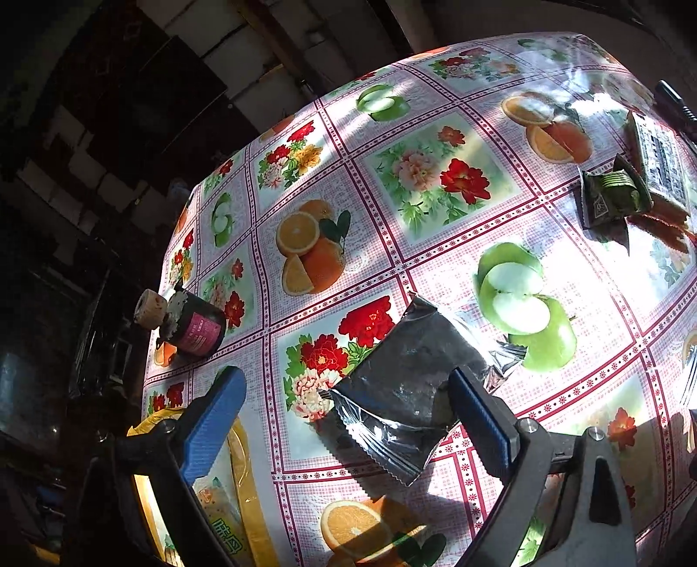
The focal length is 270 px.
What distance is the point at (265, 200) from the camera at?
11.1 in.

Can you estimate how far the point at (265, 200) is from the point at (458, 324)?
9.7 in.

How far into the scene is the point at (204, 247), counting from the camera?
13.4 in.

